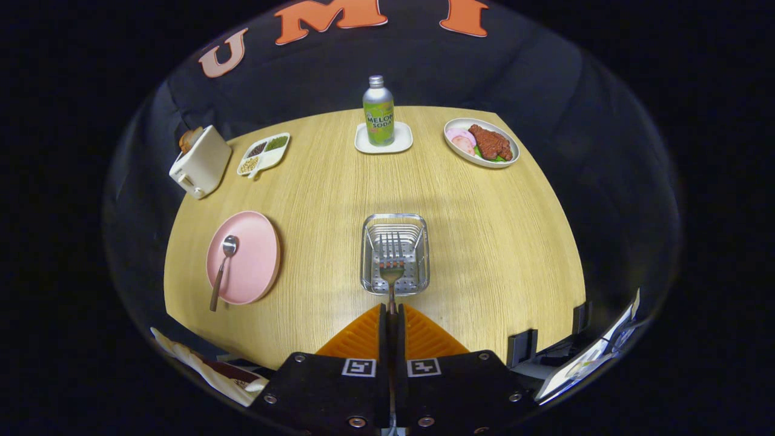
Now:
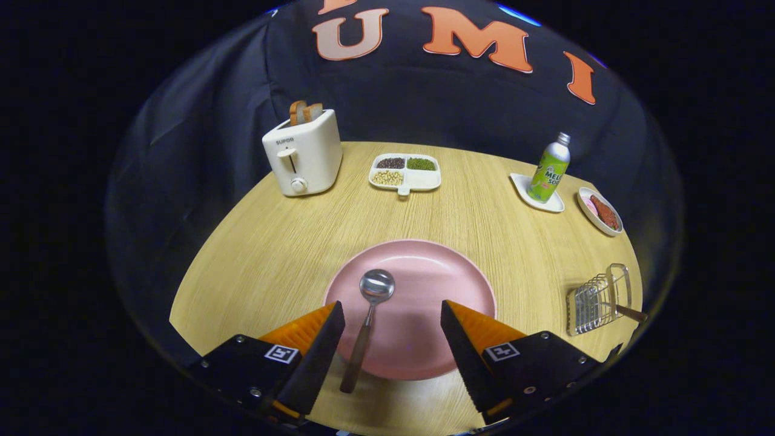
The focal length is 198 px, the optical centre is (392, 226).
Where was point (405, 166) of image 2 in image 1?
[264, 149]
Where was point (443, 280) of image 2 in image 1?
[261, 235]
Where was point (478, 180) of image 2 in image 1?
[322, 141]
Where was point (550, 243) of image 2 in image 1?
[370, 188]
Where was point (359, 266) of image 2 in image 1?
[221, 237]
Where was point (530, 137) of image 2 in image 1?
[403, 80]
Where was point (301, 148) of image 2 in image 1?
[188, 171]
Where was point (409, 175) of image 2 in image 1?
[264, 157]
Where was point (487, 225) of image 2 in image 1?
[307, 184]
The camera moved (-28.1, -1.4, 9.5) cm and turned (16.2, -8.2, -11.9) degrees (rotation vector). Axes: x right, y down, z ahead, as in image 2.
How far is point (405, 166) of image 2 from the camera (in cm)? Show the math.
Same point in image 1: (264, 149)
Lens distortion: too large to triangulate
Depth ≈ 45.1 cm
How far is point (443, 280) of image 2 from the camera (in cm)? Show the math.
Same point in image 1: (261, 235)
Lens distortion: too large to triangulate
Depth ≈ 25.0 cm
